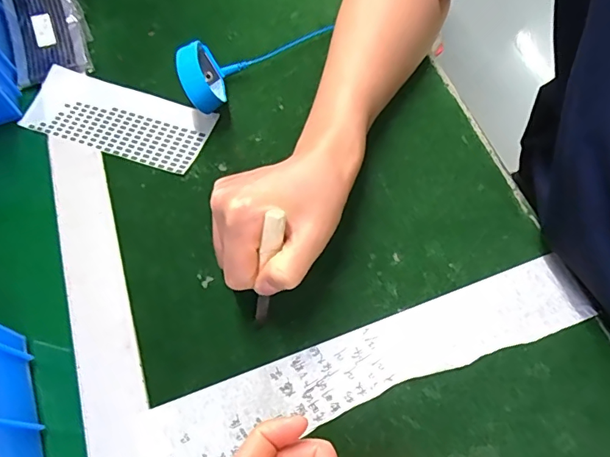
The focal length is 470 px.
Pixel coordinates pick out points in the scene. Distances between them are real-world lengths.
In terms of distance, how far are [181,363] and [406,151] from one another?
231mm

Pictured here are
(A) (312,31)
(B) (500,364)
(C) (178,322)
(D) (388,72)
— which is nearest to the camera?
(B) (500,364)

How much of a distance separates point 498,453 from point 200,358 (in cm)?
19.5

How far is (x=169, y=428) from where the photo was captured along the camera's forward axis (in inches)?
11.70

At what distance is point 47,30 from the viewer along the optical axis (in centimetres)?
45.8

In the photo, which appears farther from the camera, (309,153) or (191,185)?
(191,185)

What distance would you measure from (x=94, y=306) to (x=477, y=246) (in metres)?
0.276

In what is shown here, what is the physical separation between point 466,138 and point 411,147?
4.5cm

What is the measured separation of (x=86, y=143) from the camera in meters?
0.408

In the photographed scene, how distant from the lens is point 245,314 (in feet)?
1.080

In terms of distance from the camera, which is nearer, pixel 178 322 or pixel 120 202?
pixel 178 322

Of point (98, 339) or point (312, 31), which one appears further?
point (312, 31)

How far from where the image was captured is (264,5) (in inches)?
18.51

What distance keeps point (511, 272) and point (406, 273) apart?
0.073m

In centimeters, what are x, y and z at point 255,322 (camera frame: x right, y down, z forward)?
(-3.3, 6.4, 32.3)

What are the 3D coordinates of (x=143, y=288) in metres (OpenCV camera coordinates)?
(-0.115, 0.043, 0.343)

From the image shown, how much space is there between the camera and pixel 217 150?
1.290ft

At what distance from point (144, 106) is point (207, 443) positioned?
27.9 cm

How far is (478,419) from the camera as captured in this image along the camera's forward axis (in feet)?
0.926

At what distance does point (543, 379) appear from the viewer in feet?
0.948

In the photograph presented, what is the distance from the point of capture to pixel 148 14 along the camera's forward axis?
1.544 feet

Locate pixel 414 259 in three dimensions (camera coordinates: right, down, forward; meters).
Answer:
(0.079, 0.022, 0.335)

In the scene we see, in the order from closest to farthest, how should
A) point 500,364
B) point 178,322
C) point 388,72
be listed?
point 500,364 < point 178,322 < point 388,72
